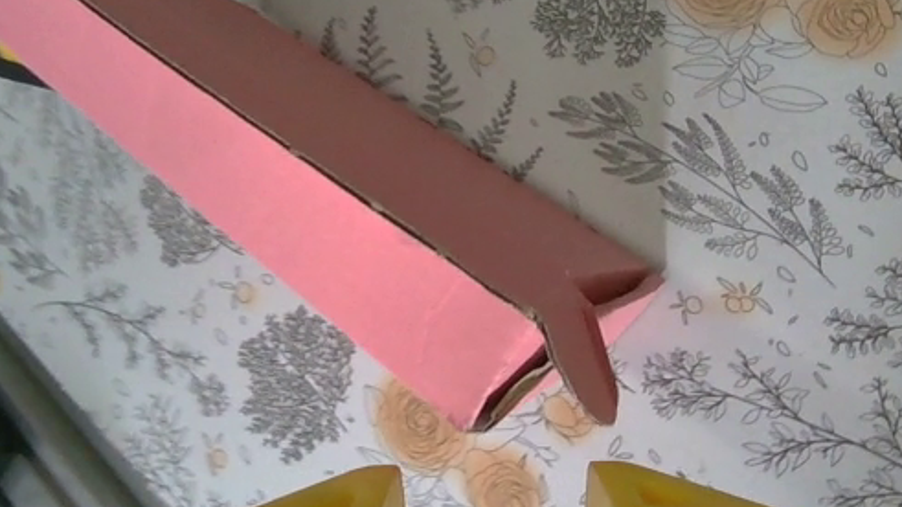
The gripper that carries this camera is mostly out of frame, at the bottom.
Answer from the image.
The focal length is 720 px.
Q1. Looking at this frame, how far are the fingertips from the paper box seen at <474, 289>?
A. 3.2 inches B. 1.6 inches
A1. B.

